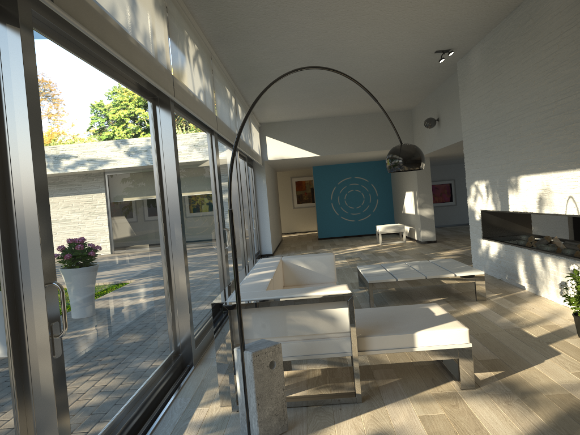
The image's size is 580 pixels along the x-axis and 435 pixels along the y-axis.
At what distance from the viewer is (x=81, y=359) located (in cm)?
235

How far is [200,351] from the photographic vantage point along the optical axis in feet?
13.6

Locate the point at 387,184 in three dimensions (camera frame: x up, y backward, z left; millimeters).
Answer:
(788, -14842, -2887)

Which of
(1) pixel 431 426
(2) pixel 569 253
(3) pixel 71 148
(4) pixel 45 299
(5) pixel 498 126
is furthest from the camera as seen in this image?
(5) pixel 498 126

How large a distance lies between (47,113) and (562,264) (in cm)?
456

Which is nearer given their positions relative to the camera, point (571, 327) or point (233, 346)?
point (233, 346)

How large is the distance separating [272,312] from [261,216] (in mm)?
8528

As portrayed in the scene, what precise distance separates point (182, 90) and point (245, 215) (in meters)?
4.91

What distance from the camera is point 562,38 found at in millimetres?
4448

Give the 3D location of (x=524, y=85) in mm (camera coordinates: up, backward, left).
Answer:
(1314, -5270, -2457)

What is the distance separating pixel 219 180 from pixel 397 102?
5763mm

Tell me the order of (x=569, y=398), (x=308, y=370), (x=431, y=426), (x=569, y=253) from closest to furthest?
1. (x=431, y=426)
2. (x=569, y=398)
3. (x=308, y=370)
4. (x=569, y=253)

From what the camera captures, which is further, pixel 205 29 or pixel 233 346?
pixel 205 29

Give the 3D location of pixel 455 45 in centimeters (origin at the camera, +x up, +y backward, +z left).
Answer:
(214, -651, -214)

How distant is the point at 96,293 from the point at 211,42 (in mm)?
3784

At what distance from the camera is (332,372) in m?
3.51

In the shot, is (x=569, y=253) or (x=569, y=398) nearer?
(x=569, y=398)

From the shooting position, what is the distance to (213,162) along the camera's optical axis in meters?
5.66

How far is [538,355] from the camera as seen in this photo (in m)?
3.50

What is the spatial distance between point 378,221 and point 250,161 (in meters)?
5.46

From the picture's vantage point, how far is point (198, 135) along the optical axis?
5014mm

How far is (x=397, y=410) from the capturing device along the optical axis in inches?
111

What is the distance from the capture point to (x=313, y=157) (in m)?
11.8
